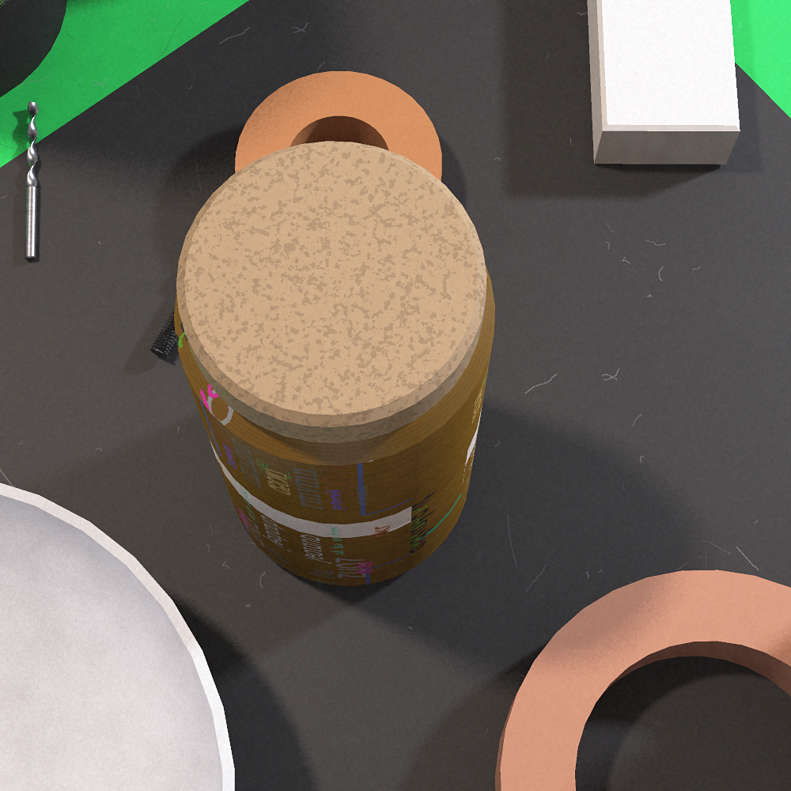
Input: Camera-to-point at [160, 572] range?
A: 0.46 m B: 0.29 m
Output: A
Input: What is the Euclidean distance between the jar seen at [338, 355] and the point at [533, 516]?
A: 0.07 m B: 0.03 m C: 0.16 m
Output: C
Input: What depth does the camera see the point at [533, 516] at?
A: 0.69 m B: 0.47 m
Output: B
